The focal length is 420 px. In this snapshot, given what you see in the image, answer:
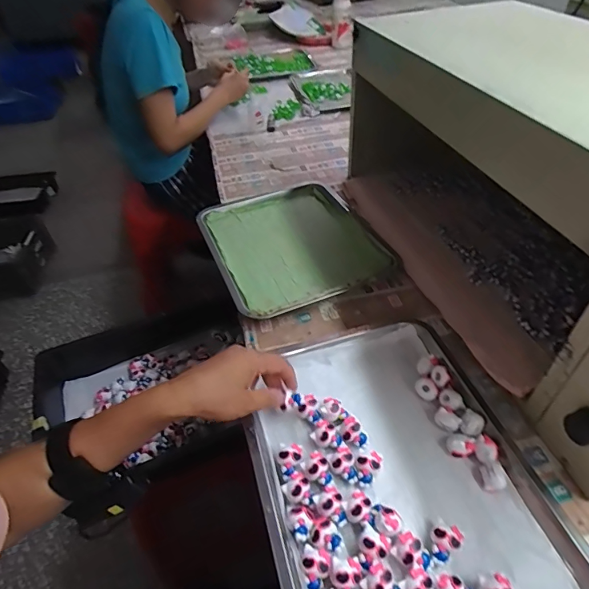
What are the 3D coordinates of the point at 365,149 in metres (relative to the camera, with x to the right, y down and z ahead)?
(0.135, -0.276, 0.796)

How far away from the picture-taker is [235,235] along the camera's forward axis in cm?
73.9

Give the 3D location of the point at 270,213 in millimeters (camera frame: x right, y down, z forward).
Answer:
(-44, -150, 782)

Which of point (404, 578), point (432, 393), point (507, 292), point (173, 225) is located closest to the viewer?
point (404, 578)

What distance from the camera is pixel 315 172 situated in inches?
35.49

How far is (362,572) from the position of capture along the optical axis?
357 millimetres

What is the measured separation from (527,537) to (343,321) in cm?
30.7

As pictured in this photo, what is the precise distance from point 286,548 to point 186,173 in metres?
1.00

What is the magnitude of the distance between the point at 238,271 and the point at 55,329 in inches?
49.30

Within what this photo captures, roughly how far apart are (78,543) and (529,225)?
119.6cm

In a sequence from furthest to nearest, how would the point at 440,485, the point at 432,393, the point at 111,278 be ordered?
the point at 111,278 → the point at 432,393 → the point at 440,485

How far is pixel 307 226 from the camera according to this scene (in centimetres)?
72.7

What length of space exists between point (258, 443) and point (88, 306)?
1441 mm

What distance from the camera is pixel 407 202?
798 mm

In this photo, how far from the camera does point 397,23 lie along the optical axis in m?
0.68

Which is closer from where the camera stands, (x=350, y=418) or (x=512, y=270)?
(x=350, y=418)

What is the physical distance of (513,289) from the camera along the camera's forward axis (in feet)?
1.89

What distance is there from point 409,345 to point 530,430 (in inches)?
6.15

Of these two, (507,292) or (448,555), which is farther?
(507,292)

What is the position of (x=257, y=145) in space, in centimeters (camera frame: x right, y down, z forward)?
(-9.2, -36.5, 103.0)

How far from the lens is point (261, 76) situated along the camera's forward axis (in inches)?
54.52

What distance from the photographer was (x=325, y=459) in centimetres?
42.1

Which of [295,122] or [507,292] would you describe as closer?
[507,292]
